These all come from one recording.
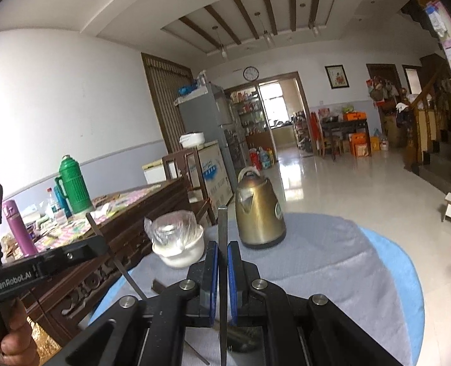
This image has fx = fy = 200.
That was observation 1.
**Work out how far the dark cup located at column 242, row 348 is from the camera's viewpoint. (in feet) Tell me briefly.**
Estimated at 0.6 ft.

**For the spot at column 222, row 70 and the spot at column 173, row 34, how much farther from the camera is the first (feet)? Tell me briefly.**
6.3 ft, approximately.

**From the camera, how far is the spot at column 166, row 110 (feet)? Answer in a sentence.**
The spot at column 166, row 110 sits about 8.9 ft away.

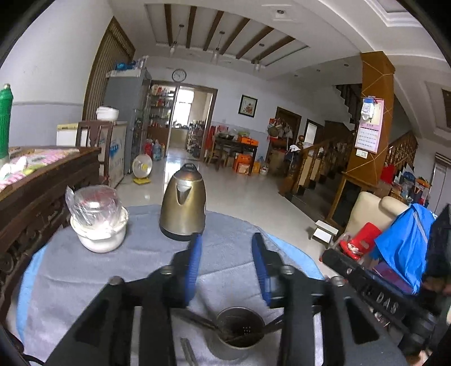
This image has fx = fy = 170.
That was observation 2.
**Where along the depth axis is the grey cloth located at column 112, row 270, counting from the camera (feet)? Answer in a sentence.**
I'd estimate 1.1 ft.

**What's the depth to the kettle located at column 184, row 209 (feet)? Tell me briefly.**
Close to 1.6 ft.

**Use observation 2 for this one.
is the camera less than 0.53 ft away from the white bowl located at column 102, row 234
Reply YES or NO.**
NO.

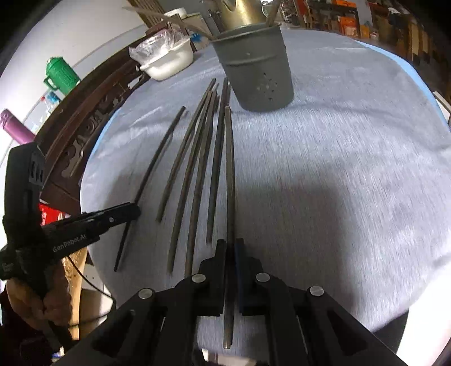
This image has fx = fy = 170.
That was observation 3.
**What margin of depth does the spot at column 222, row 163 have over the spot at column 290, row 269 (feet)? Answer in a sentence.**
It's 0.2 ft deeper.

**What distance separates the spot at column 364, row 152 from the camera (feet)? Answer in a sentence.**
That's 0.4 ft.

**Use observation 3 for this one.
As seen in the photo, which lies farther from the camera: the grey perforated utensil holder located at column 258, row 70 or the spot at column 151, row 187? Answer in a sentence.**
That's the spot at column 151, row 187.

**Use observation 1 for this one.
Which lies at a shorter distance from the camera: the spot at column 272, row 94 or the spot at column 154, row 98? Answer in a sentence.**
I'd say the spot at column 154, row 98.

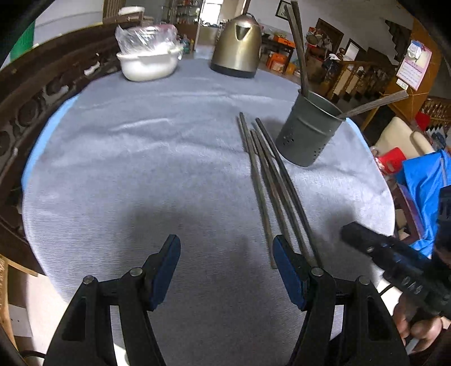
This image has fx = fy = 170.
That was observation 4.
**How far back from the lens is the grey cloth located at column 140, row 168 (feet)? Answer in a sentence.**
It's 0.6 ft away.

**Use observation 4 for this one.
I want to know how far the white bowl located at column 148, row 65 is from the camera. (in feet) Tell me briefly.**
1.0 ft or so.

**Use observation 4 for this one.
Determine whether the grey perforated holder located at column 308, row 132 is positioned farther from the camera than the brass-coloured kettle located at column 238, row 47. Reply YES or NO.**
NO.

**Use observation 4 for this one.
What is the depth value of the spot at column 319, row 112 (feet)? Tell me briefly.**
Maybe 0.6 ft.

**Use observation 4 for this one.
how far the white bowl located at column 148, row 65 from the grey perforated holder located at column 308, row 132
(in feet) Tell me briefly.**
Best guess: 1.2 ft.

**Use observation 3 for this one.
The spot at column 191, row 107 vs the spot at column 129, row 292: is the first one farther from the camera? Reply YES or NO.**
YES.

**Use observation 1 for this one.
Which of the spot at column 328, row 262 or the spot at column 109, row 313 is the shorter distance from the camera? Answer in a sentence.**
The nearer one is the spot at column 109, row 313.

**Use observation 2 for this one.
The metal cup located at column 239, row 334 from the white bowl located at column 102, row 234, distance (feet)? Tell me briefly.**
Roughly 1.2 ft in a straight line.

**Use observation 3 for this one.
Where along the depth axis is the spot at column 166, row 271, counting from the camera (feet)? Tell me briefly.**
Maybe 0.5 ft.

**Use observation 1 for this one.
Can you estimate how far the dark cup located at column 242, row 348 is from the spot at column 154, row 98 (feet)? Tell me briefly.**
Close to 9.5 ft.

